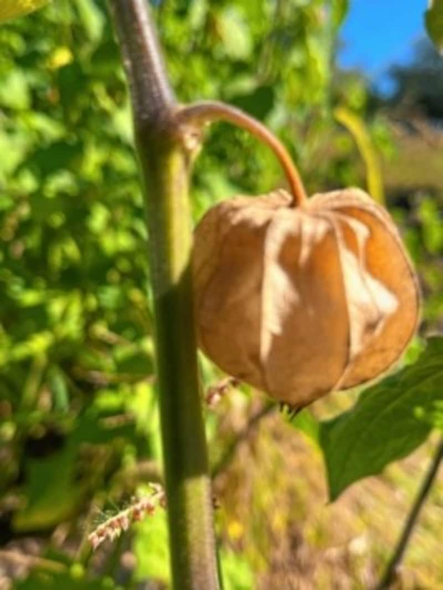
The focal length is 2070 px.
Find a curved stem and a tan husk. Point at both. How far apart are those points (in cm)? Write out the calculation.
Curved stem: at (251, 126), depth ≈ 28.4 cm
Tan husk: at (303, 292), depth ≈ 29.4 cm
Difference in the image plane ≈ 2.4 cm
Depth difference = 29.4 − 28.4 = 1.0 cm
Distance = √(difference in the image plane² + depth difference²) = √(2.4² + 1.0²) = 2.6 cm
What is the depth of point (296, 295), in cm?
29.2
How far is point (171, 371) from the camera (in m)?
0.278
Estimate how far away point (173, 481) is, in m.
0.279
